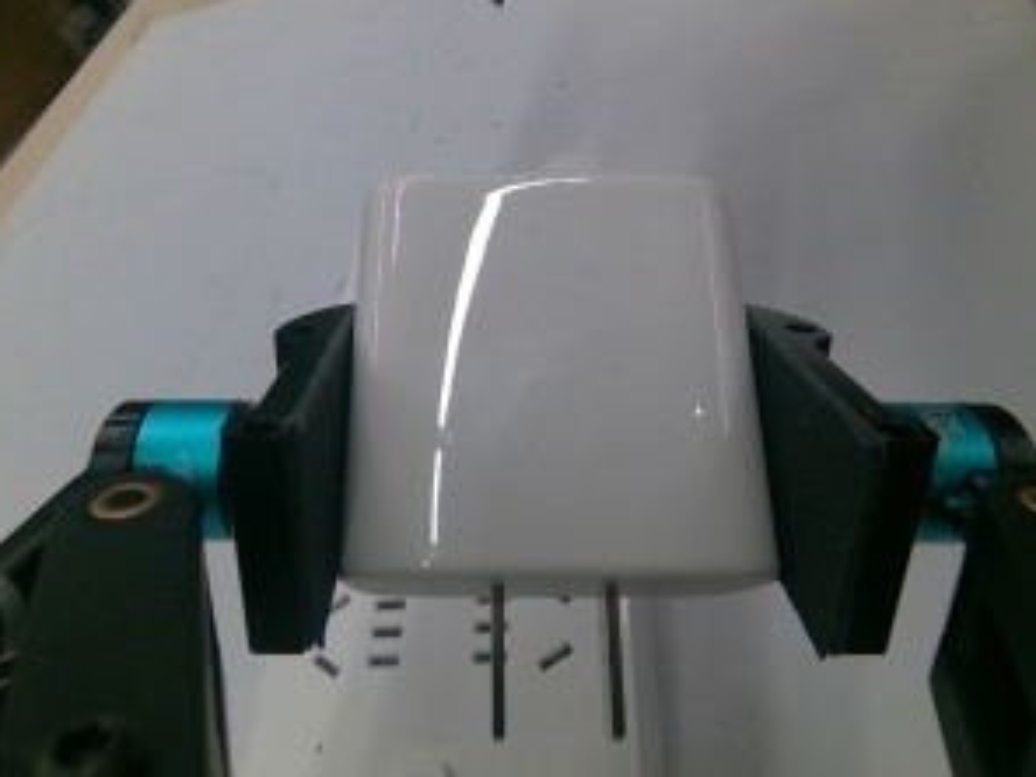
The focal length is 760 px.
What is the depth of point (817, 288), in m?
0.22
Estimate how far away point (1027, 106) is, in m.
0.23
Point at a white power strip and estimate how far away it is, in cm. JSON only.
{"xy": [376, 705], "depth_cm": 16.4}
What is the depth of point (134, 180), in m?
0.41
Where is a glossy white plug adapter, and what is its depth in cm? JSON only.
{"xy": [554, 453], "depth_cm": 7.8}
